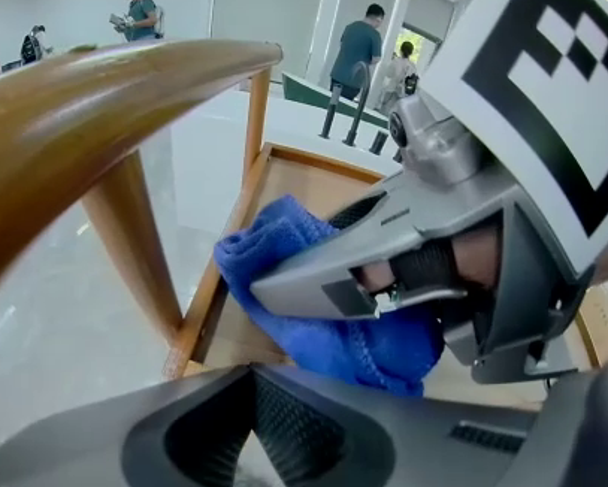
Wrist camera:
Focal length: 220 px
Depth-wise, the spot at pixel (287, 200) or the spot at pixel (194, 235): which comes first? Format: JSON Answer: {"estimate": "spot at pixel (287, 200)"}
Looking at this photo, is the spot at pixel (321, 383) farther from the camera than the spot at pixel (436, 200)? Format: JSON Answer: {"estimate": false}
Depth of the spot at pixel (425, 351) from the viewer? In inches, please. Format: JSON Answer: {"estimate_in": 4.8}
Camera distance of the spot at pixel (351, 157)? In inches, please. Format: JSON Answer: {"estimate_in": 33.1}
If I drew a straight line from the spot at pixel (287, 200) to the spot at pixel (425, 351), how long would it be? In inches, please. Format: JSON Answer: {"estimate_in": 4.9}
i need the depth for the spot at pixel (66, 348)
In inches, please. Format: JSON Answer: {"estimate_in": 18.6}
